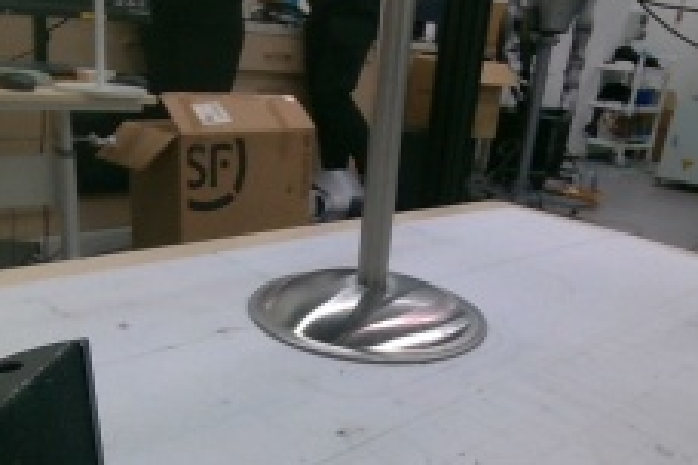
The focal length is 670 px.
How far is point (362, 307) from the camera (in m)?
0.40
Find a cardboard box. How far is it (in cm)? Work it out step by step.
Pixel: (218, 163)
Edge pixels: (132, 173), (314, 150)
Span in the image = sqrt((314 - 132)**2 + (173 - 150)**2) = 183 px
True span ~ 57.8 cm
Depth = focal length * true span / span in the image = 670 * 57.8 / 183 = 211.6 cm
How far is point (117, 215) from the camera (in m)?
2.76
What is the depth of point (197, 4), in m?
2.14
